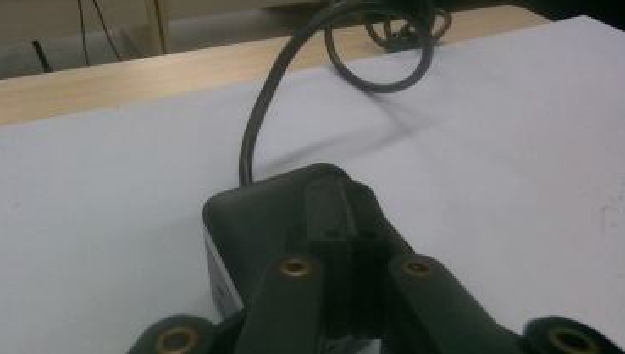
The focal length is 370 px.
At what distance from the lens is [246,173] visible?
0.609 ft

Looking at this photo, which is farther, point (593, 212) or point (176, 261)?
point (593, 212)

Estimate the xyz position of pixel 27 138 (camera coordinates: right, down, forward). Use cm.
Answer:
(-17.3, -2.4, 21.6)

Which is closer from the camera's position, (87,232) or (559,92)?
(87,232)

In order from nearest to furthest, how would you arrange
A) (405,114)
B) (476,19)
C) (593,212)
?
1. (593,212)
2. (405,114)
3. (476,19)

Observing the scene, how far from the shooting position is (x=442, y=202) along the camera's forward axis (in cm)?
22.4

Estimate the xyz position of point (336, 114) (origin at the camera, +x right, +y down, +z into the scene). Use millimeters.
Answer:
(17, -46, 274)

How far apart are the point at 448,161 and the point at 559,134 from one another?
0.114 metres

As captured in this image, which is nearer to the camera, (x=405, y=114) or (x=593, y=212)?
(x=593, y=212)

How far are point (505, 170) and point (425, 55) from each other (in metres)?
0.096

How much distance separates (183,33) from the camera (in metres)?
1.456

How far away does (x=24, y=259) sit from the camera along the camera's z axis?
16.3cm

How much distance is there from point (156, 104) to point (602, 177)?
31.8 centimetres

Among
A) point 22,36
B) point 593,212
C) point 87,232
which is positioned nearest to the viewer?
point 87,232

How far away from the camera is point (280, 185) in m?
0.138

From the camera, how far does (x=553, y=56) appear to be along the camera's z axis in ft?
1.317

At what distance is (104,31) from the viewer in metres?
1.170

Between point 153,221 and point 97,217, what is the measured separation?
28 mm

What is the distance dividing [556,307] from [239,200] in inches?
6.55

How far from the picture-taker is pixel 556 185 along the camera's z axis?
252 mm

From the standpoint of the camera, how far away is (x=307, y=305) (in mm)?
60

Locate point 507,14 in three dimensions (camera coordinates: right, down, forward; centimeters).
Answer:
(26.9, -22.5, 52.2)
